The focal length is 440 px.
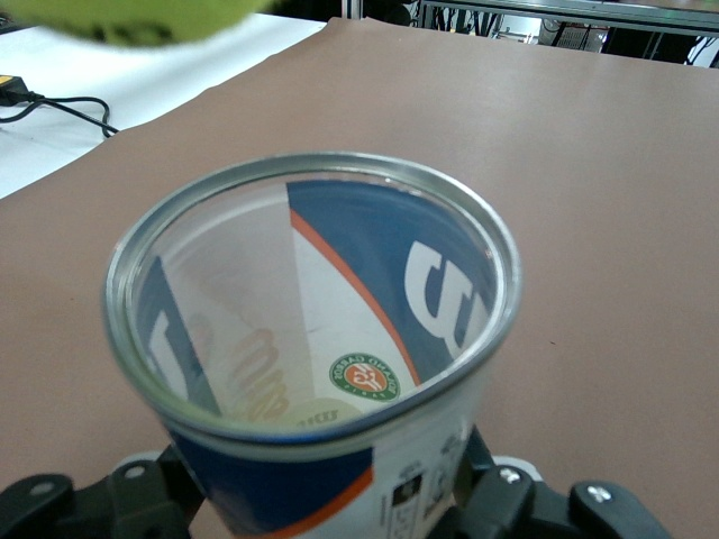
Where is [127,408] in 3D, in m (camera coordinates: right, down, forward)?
(-0.153, 0.087, 0.281)

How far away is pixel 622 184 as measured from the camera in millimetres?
516

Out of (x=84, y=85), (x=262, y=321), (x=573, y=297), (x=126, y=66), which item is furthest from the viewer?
(x=126, y=66)

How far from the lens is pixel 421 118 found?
0.636 metres

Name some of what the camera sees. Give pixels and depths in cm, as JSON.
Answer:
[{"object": "ball", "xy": [135, 17], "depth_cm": 15.3}]

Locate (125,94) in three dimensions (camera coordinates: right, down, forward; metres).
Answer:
(-0.370, -0.279, 0.671)

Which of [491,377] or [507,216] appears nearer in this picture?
[491,377]

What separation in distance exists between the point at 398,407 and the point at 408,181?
84mm

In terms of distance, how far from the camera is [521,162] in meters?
0.548

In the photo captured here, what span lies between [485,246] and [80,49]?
1.001 m

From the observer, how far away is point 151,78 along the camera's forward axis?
2.389 ft

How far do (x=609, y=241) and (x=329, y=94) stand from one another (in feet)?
1.548

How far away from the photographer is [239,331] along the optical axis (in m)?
0.166

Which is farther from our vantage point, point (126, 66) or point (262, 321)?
point (126, 66)

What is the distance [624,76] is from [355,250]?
89.4 centimetres

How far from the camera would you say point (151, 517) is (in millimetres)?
86

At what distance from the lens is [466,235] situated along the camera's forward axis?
0.136 metres

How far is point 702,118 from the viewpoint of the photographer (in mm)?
675
